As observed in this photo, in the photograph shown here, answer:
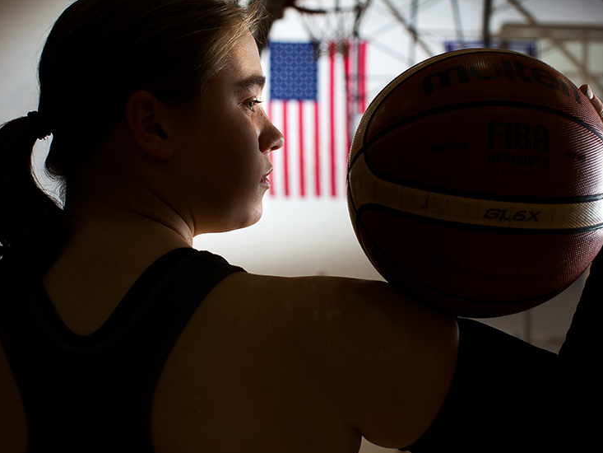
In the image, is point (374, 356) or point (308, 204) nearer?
point (374, 356)

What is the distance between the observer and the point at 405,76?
698mm

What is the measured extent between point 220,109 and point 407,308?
0.34 meters

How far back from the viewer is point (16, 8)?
10.8ft

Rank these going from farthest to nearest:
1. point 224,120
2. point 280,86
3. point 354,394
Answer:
point 280,86
point 224,120
point 354,394

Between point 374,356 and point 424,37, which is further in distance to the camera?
point 424,37

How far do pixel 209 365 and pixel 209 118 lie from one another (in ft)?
1.01

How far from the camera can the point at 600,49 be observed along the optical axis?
14.4 feet

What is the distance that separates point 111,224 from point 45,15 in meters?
3.48

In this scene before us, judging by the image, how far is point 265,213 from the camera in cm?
435

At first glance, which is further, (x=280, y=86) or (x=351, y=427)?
(x=280, y=86)

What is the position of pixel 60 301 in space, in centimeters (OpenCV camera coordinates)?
(-26, 8, 56)

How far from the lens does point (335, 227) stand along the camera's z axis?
438 centimetres

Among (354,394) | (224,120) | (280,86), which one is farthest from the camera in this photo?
(280,86)

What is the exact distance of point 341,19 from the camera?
4078 millimetres

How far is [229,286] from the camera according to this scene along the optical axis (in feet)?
1.79

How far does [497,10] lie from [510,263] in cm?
452

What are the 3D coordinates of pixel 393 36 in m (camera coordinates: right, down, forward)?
(0.80, -1.65, 4.43)

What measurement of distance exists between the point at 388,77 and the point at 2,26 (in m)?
2.87

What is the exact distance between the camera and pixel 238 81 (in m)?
0.67

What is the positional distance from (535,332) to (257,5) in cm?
416

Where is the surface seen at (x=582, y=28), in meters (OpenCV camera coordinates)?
(2.45, -1.73, 4.40)

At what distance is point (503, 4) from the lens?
14.5 feet
